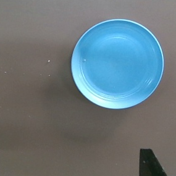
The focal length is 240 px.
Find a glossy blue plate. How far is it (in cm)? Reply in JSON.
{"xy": [117, 63], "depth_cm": 53.4}
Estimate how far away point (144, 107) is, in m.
0.563
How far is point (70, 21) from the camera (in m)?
0.520
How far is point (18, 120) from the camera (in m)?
0.571
